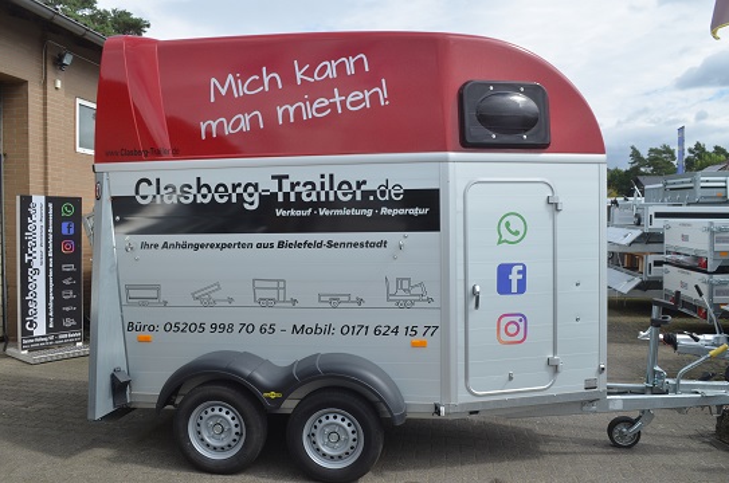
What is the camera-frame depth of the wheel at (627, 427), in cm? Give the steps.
Opposite edges: (609, 421), (650, 421)
Physical span across the line of sight ~ 29.4 cm
Apparent span = 650 - 609 = 41 px
Focal length ~ 610 px
Depth = focal length * physical span / apparent span = 610 * 29.4 / 41 = 437.4 cm
